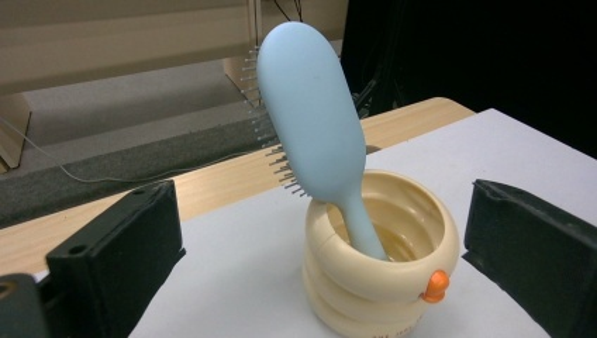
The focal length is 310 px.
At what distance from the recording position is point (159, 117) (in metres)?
1.781

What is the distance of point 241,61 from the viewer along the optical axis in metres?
1.831

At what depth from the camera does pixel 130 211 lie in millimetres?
73

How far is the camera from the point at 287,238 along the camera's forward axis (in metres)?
0.311

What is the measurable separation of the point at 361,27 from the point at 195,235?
1292 mm

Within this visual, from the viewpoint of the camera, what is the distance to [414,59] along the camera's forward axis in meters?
1.292

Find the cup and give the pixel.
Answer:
[380,259]

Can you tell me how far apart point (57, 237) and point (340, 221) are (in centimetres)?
31.0

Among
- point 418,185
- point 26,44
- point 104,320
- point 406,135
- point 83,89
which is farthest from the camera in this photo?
point 83,89

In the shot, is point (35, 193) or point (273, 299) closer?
point (273, 299)

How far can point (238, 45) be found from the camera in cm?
162.1

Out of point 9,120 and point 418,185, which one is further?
point 9,120

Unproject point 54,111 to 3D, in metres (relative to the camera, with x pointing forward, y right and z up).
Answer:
(1.789, -1.443, 0.340)

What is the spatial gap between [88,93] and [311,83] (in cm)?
229.6

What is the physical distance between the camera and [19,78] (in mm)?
1211

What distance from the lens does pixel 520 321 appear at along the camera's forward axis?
0.255 meters

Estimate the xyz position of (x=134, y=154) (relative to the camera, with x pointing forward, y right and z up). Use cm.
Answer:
(151.0, -81.4, 7.6)

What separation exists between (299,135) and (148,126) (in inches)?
69.23
